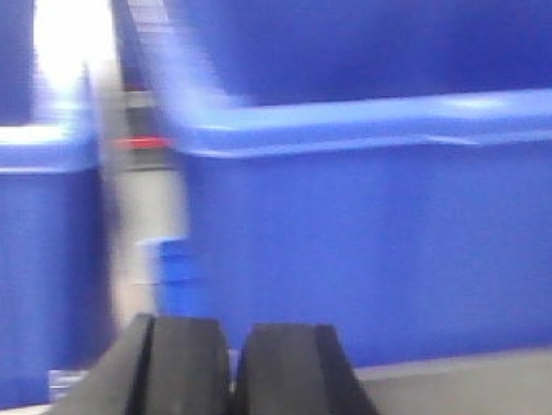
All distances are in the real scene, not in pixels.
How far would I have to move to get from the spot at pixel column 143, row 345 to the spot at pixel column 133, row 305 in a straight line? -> approx. 14.1 inches
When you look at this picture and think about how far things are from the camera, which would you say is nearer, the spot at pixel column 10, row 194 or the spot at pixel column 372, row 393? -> the spot at pixel column 10, row 194
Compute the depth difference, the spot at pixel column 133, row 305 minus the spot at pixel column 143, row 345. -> approx. 13.8 inches
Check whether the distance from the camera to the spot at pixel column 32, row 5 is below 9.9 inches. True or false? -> false
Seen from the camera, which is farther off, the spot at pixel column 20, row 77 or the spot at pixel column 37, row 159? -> the spot at pixel column 20, row 77
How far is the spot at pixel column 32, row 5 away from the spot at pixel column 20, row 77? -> approx. 2.8 inches
